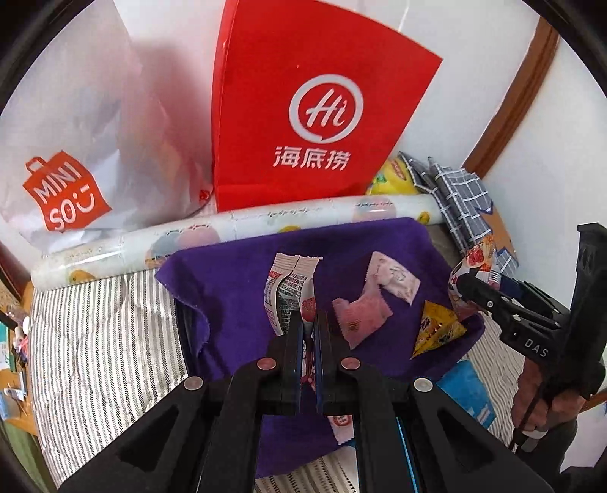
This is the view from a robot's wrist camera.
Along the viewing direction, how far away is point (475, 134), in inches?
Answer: Depth: 17.9 inches.
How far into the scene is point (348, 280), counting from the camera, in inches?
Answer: That's 10.7 inches.
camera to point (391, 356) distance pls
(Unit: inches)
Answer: The camera is 8.8 inches from point (391, 356).
